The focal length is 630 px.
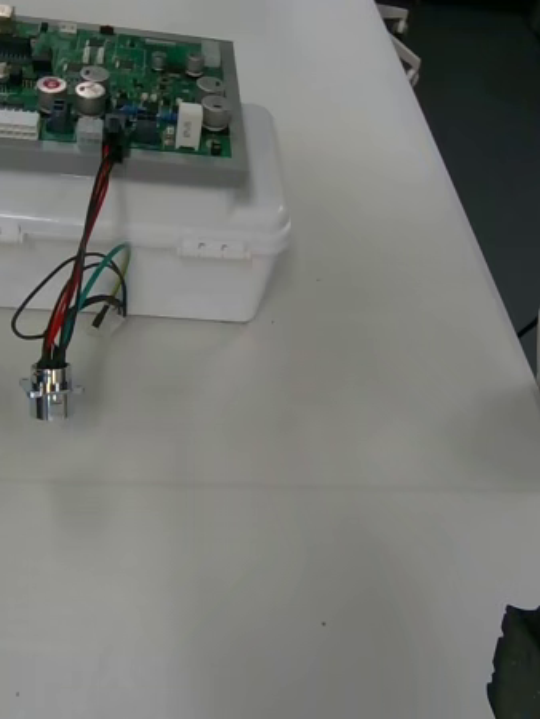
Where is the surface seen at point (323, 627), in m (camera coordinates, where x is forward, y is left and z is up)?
(0.363, -0.030, -0.153)

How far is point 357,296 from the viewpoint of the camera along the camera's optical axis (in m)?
0.539

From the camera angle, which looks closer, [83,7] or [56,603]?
[56,603]

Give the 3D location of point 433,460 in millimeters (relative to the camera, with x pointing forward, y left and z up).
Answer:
(451, -115, -72)

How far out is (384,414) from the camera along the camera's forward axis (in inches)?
18.38

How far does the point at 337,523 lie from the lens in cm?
40.5

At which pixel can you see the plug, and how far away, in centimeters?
(109, 146), 35.0 centimeters

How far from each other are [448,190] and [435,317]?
0.632ft

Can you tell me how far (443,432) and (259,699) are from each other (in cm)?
22.8

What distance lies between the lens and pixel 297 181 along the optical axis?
0.624 m

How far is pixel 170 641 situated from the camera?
13.37 inches

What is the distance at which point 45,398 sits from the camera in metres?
0.349

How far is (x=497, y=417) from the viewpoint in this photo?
0.488m

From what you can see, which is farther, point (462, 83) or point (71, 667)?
point (462, 83)

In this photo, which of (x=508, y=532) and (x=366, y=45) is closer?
(x=508, y=532)

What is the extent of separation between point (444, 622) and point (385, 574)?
0.139 feet

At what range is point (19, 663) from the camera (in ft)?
1.040

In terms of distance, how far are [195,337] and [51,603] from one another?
213 mm
